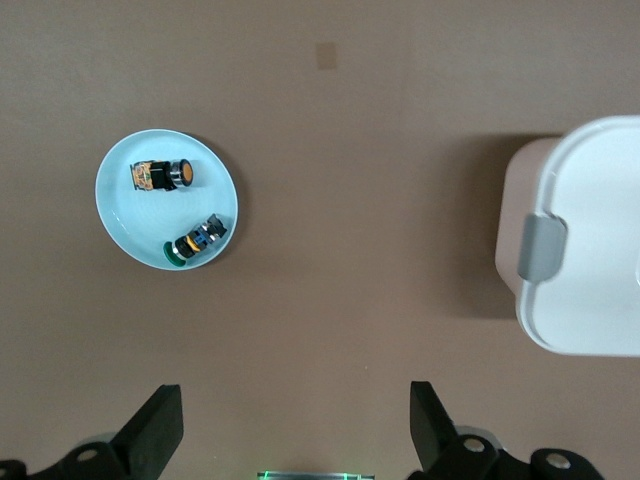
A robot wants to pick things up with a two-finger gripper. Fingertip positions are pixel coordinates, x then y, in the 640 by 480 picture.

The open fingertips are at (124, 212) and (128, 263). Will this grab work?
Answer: No

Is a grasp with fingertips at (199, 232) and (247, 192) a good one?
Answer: No

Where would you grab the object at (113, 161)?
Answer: [[183, 226], [207, 268]]

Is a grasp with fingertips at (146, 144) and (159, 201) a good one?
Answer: Yes

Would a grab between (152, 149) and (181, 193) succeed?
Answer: Yes

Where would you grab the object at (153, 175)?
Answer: [[163, 151], [169, 195]]

